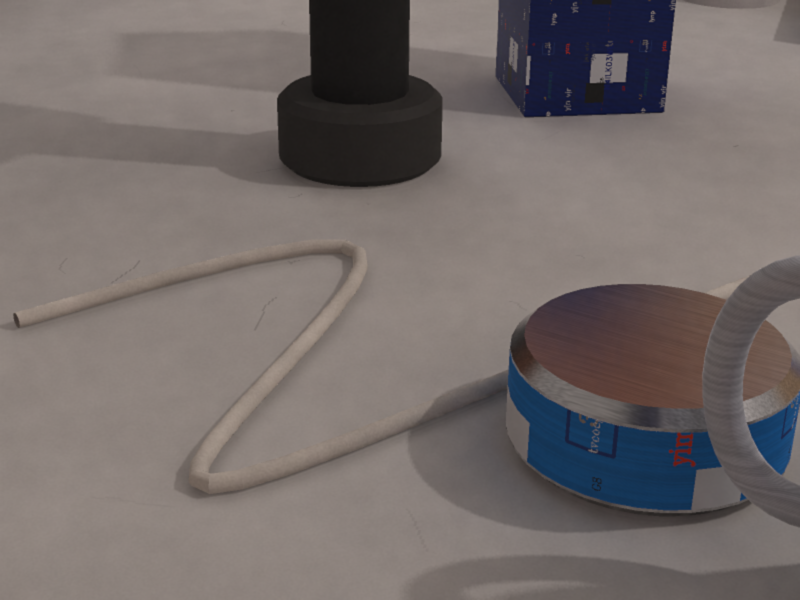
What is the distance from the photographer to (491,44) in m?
0.801

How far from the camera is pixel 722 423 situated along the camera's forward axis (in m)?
0.311

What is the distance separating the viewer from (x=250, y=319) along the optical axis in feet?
1.492

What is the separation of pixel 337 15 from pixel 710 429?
30.6cm

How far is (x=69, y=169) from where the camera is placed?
59.1 cm

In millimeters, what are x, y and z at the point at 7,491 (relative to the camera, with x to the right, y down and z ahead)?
(-112, 55, 358)

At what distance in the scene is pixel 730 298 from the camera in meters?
0.300

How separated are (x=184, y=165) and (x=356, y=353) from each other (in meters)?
0.204

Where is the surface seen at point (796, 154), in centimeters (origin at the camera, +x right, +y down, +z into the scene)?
(19.5, -7.2, 61.9)

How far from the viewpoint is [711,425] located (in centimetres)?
31.3

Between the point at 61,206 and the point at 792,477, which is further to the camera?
the point at 61,206

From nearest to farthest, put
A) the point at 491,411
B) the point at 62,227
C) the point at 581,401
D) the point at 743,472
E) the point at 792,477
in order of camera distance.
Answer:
the point at 743,472, the point at 581,401, the point at 792,477, the point at 491,411, the point at 62,227

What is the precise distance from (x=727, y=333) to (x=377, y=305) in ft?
0.612

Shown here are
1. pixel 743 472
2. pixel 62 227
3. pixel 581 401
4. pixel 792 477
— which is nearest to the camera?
pixel 743 472

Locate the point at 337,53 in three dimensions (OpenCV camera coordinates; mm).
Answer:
(-28, -110, 562)

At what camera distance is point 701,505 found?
1.128ft

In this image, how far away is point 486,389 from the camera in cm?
40.3

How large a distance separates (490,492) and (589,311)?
0.217ft

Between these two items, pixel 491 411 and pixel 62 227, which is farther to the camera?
pixel 62 227

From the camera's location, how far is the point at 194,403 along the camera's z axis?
402 mm

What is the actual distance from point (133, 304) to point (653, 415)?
21.3 centimetres

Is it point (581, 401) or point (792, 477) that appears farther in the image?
point (792, 477)
